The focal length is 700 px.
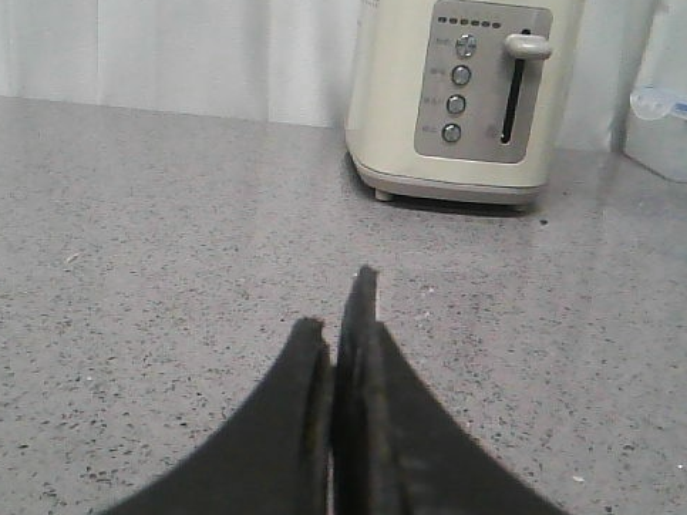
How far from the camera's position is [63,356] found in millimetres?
300

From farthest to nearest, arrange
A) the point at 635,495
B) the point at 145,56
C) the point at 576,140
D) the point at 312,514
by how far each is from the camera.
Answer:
the point at 576,140 → the point at 145,56 → the point at 635,495 → the point at 312,514

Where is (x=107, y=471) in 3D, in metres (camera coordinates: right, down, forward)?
(-0.079, 0.071, 0.241)

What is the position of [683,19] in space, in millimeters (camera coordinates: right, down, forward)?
(360, -252, 728)

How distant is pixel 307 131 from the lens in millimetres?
735

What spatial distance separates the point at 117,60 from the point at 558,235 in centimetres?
48.7

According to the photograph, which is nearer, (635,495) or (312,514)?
(312,514)

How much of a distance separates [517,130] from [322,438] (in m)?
0.436

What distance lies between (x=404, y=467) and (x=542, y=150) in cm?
46.7

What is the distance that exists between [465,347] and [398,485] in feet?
0.896

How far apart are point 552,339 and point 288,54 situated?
1.576 feet

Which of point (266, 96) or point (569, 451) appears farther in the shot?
point (266, 96)

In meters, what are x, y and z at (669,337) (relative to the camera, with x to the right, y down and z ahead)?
(0.171, 0.042, 0.372)

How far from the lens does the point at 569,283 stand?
0.424 metres

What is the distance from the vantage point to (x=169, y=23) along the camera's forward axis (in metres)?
0.708

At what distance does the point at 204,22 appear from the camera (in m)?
0.709

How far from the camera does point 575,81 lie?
29.28 inches

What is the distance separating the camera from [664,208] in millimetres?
595

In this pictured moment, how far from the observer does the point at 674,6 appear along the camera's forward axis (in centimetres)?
72.0

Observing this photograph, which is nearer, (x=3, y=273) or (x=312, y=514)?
(x=312, y=514)

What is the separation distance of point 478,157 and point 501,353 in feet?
0.668

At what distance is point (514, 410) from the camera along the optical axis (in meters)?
0.296

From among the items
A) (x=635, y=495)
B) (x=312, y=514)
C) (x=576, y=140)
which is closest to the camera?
(x=312, y=514)
